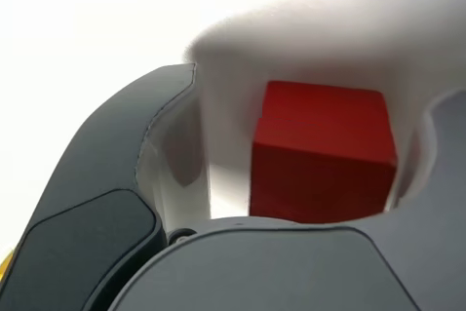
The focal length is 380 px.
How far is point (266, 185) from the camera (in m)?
0.12
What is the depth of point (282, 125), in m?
0.12
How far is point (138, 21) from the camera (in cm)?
14.8
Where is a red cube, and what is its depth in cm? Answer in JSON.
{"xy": [324, 158], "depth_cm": 10.6}
